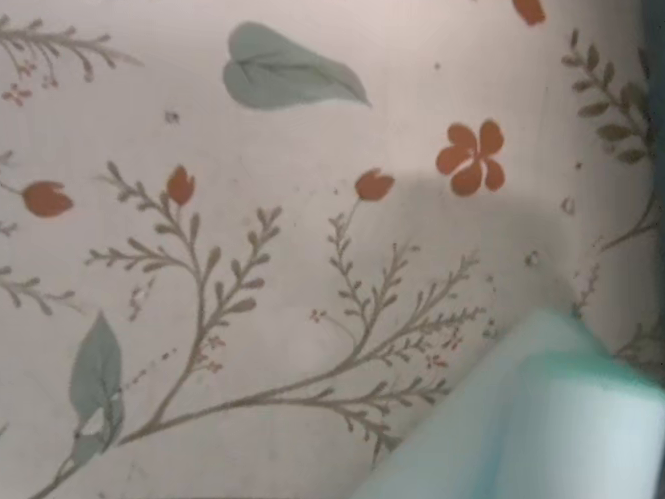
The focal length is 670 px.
The distance from the camera to the spot at pixel (605, 297) is 0.146m.
The z-distance from the camera to the spot at pixel (560, 252) is 0.148m.
distance from the spot at pixel (49, 250) to the spot at pixel (605, 297) is roughly 0.121m
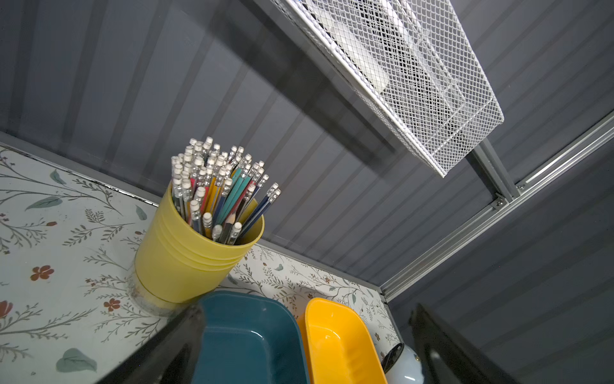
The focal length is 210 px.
The distance from the camera to the spot at pixel (560, 143) is 0.527m.
The z-distance from the camera to the spot at pixel (290, 89) is 0.356m.
distance from the spot at pixel (529, 293) to the spot at pixel (290, 89) is roughly 0.677m
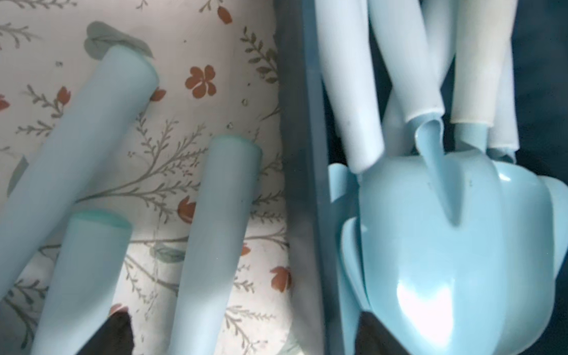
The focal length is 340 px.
The distance from the camera to the spot at pixel (339, 144) is 0.174m.
The z-distance from the camera to the spot at pixel (407, 161) is 0.156m.
distance from the spot at pixel (237, 231) to the spot at pixel (64, 283) is roughly 0.071m
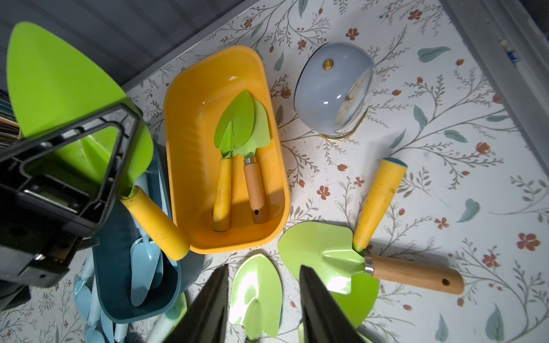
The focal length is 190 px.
The distance from the camera to the spot at pixel (102, 95) is 0.121m.
The z-distance from the camera to the spot at pixel (478, 268) is 0.204m.
distance from the spot at pixel (101, 216) to the spot at pixel (151, 299) is roughly 0.246m
